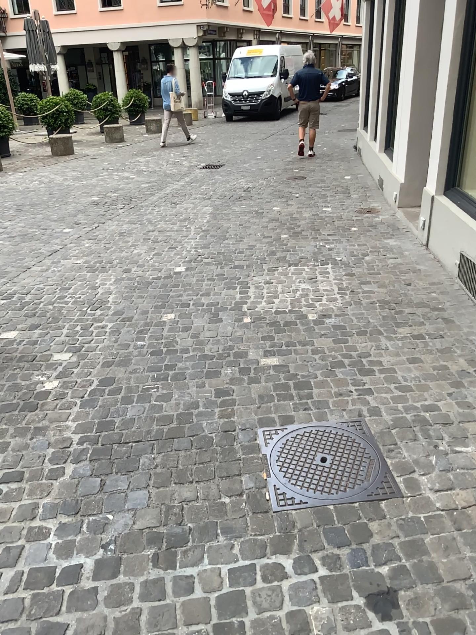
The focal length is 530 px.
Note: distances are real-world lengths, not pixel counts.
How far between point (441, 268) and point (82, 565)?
11.4 ft

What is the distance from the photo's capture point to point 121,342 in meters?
3.49

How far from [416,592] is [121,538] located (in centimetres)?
105

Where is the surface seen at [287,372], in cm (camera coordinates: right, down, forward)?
(29, 35, 300)

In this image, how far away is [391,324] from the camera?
11.2ft

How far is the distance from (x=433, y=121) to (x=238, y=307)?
2.37 m

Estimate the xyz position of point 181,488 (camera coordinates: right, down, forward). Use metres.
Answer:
(-0.23, 0.74, 2.19)

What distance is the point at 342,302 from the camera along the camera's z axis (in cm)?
380

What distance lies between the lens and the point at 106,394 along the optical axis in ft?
9.54

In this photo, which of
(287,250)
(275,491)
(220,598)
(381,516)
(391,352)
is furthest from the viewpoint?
(287,250)

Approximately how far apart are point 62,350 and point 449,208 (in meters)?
3.16

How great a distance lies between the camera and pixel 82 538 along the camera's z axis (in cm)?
198

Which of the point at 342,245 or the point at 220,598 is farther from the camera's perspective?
the point at 342,245

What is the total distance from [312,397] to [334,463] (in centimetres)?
54

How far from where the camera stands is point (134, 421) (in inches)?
105

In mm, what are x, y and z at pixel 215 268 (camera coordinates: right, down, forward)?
(-187, -375, 4629)

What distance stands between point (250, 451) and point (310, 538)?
550mm

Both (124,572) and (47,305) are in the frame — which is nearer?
(124,572)

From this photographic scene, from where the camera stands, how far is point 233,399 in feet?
9.14

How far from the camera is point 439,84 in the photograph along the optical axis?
170 inches

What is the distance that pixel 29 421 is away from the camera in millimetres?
2699

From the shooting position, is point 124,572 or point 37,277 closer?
point 124,572

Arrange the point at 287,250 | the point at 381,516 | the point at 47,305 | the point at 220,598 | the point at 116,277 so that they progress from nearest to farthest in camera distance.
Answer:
the point at 220,598, the point at 381,516, the point at 47,305, the point at 116,277, the point at 287,250
